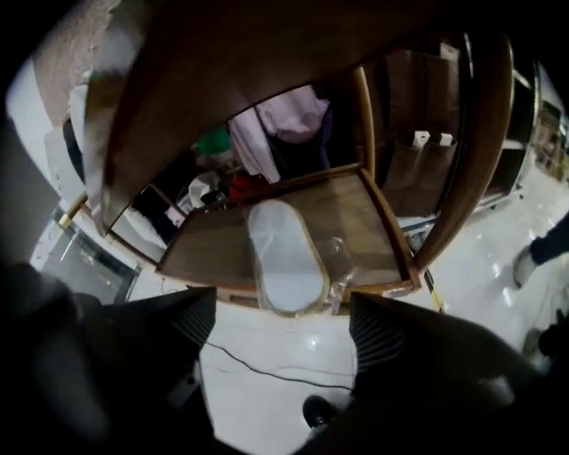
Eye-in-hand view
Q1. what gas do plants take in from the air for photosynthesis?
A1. carbon dioxide

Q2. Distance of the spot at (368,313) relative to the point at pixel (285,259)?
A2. 13.3 cm

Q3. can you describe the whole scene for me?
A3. this is a wide, distorted view of a brown wooden piece of furniture with a pale oval item in clear plastic lying on its shelf. clothes and fabric are bundled behind it, and the floor around is white and shiny with a dark cable running across it. a person's foot is partly visible off to the right.

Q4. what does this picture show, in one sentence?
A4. a gripper's view of a wooden shelf holding an oval white item in plastic wrap, with clothes behind it and a glossy white floor below.

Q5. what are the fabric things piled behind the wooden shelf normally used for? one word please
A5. wearing

